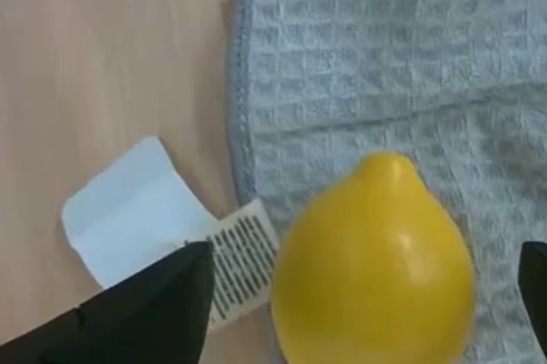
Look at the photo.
In the camera picture, the jaws need to travel toward the grey cloth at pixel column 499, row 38 by going up.
Ignoring sideways offset, the grey cloth is ahead of the fingertips along the tool axis by 1.4 in.
For the fingers to line up with the grey cloth, the hand should shift 1.2 in to the right.
